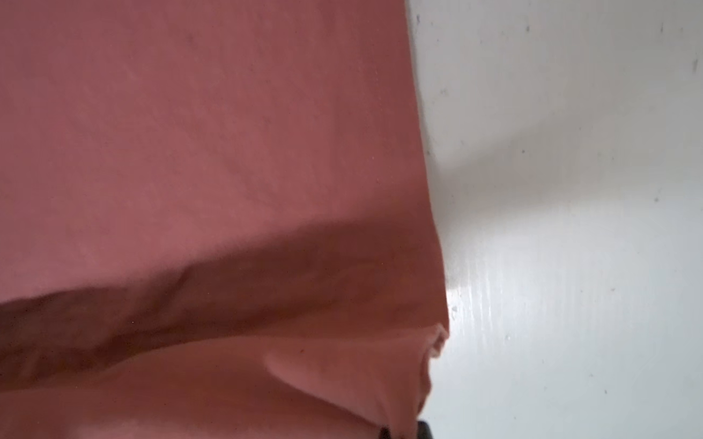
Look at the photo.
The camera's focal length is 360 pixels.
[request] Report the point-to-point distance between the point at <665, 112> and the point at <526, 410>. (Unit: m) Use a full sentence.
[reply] The point at <665, 112> and the point at <526, 410> sit about 0.146m from each other.
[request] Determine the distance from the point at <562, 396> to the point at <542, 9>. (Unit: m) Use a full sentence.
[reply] The actual distance between the point at <562, 396> and the point at <542, 9> is close to 0.170m.
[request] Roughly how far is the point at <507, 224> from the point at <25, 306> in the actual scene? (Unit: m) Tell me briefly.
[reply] Straight-line distance, the point at <507, 224> to the point at <25, 306>: 0.224m.
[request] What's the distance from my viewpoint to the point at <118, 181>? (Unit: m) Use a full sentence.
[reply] The point at <118, 181> appears at a camera distance of 0.169m.
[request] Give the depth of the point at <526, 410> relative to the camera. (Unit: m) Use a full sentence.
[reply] Relative to the camera, the point at <526, 410> sits at a depth of 0.172m.
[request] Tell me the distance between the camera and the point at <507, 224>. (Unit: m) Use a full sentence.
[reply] Seen from the camera, the point at <507, 224> lies at a depth of 0.154m.
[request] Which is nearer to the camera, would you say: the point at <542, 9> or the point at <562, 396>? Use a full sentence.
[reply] The point at <542, 9> and the point at <562, 396> differ in depth, and the closer of them is the point at <542, 9>.
